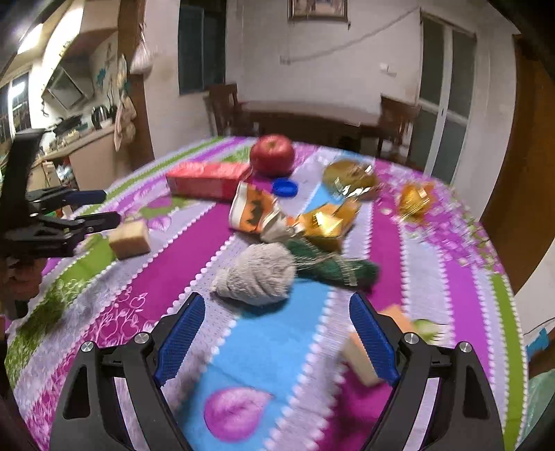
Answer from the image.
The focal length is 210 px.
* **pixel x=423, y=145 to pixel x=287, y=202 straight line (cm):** 231.4
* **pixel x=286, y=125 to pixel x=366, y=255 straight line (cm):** 105.7
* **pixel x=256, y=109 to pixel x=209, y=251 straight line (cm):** 122.3
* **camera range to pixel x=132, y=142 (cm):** 115.6
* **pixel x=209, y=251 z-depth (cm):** 21.8
